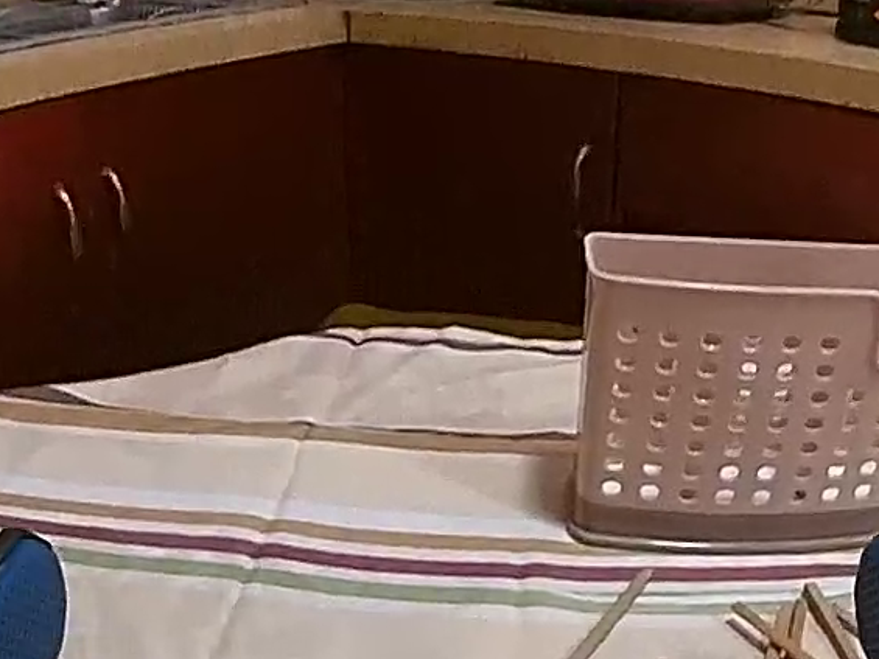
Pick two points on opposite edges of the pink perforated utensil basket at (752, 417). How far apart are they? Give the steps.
Actual size ≈ 15.8 cm
Edges: (755, 549), (768, 242)
Apparent size = √((768 - 755)² + (549 - 242)²) = 307 px
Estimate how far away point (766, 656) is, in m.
0.39
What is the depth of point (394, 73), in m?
1.10
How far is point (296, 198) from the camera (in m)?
1.11
